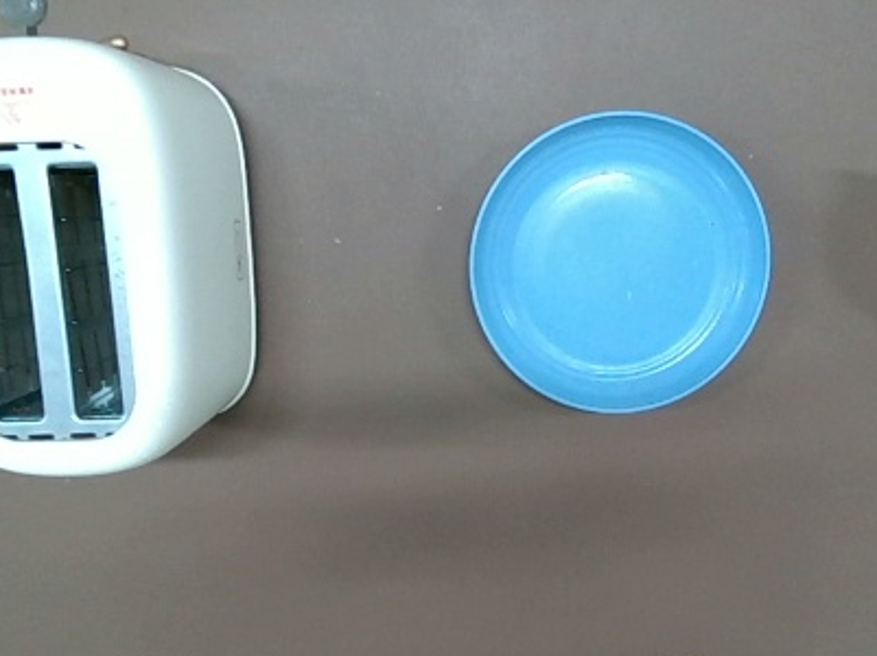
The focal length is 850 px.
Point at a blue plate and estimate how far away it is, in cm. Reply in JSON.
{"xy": [622, 237], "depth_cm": 57.4}
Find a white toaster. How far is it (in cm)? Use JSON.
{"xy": [82, 296], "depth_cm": 45.7}
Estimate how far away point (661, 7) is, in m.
0.55
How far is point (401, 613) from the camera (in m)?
0.63
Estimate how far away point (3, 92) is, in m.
0.40
